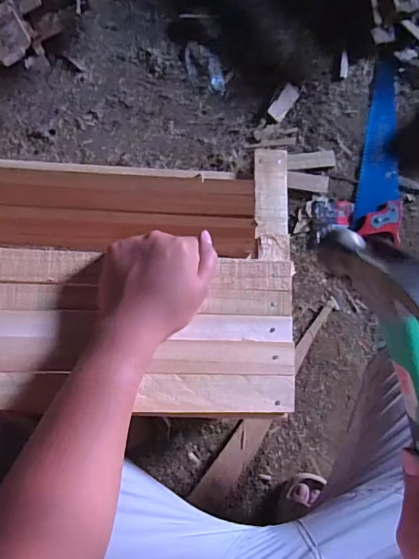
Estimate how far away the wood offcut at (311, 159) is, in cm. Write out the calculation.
Opposite edges: (287, 163), (335, 158)
Physical size ≈ 9.7 cm
Apparent size = √((335 − 287)² + (163 − 158)²) = 48 px
Focal length ≈ 420 px
Distance = focal length × physical size ÷ apparent size = 420 × 9.7 ÷ 48 = 84.9 cm
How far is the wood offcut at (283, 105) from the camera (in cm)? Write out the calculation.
Opposite edges: (297, 86), (272, 119)
Physical size ≈ 8.2 cm
Apparent size = √((297 − 272)² + (119 − 86)²) = 41 px
Distance = focal length × physical size ÷ apparent size = 420 × 8.2 ÷ 41 = 84.0 cm
